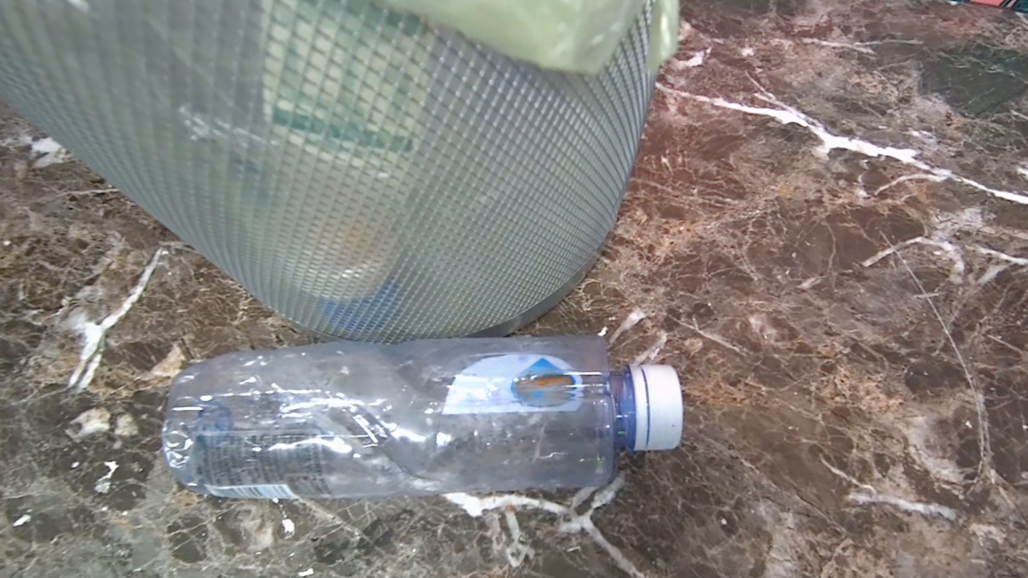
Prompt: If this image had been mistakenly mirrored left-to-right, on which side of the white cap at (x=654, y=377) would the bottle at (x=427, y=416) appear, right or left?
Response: right

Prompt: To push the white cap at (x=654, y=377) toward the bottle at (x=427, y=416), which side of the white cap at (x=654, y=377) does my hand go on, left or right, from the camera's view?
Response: right

